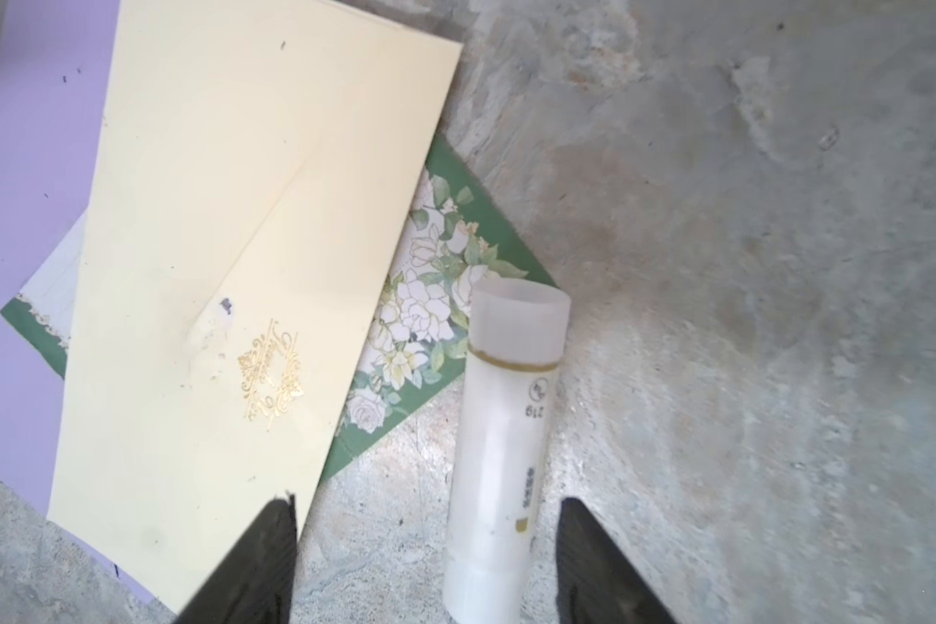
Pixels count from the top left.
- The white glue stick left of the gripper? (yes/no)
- no
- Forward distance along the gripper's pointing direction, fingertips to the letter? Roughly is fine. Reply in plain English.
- 7 centimetres along the approach axis.
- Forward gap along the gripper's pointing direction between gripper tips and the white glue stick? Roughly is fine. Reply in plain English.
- Roughly 3 centimetres ahead of the tips.
